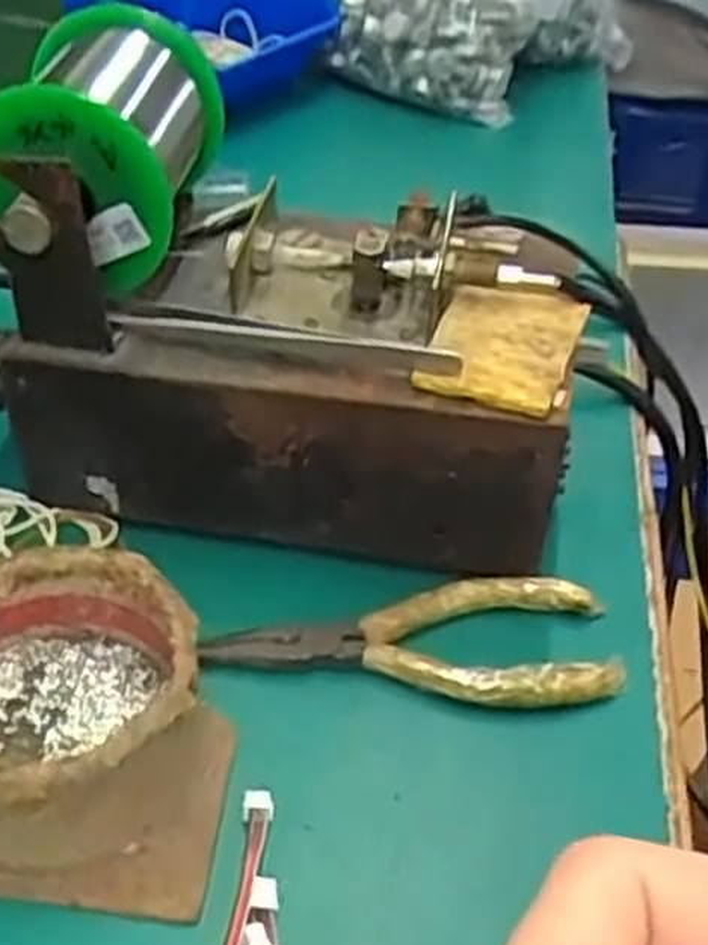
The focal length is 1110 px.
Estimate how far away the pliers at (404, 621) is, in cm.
34.8
